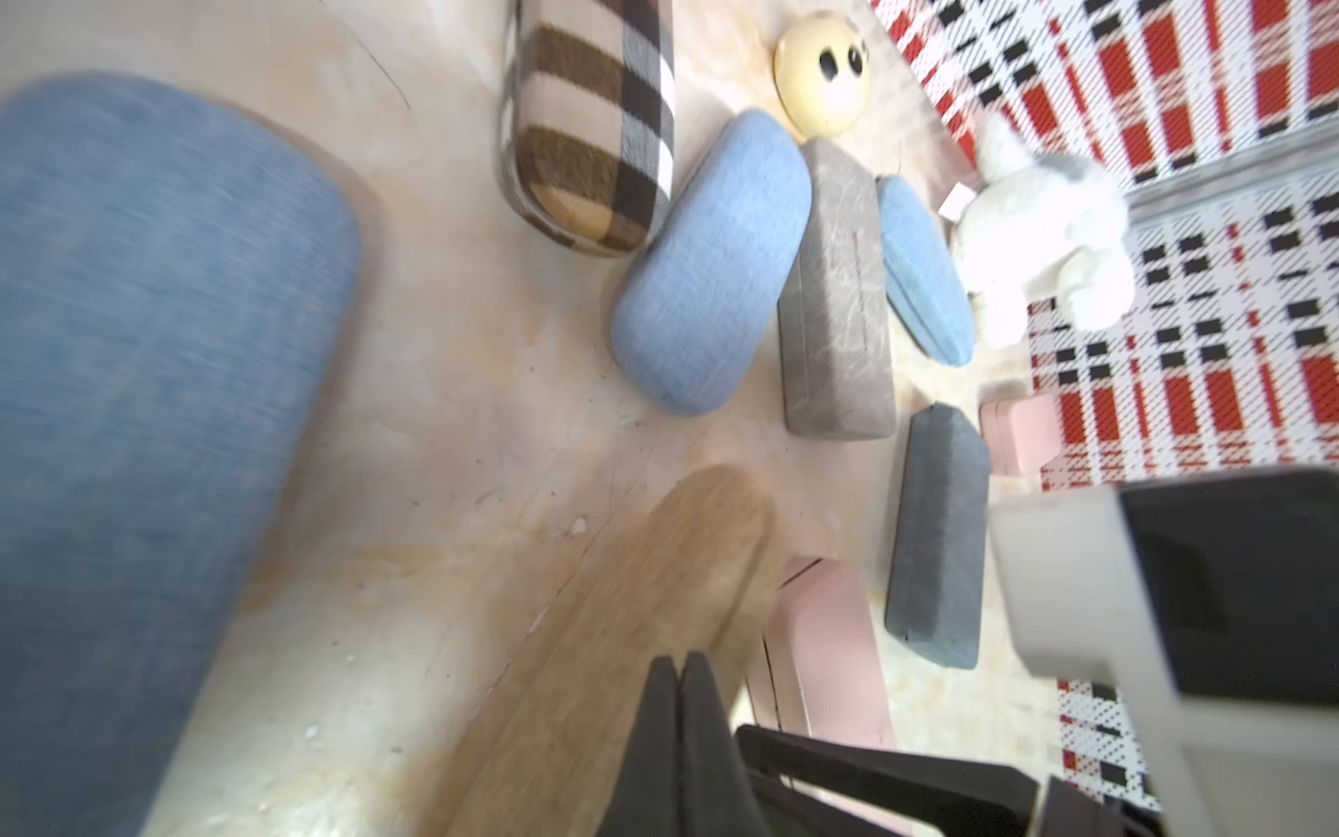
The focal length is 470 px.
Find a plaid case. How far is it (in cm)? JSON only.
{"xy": [588, 100], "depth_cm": 15.4}
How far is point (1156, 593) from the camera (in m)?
0.075
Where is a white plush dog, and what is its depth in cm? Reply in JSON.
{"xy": [1043, 222], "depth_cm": 40.5}
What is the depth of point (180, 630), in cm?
9.0
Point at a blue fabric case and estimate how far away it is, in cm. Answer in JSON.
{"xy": [694, 309], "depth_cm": 18.0}
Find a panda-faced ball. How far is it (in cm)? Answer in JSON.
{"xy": [820, 65], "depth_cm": 28.1}
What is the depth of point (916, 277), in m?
0.336
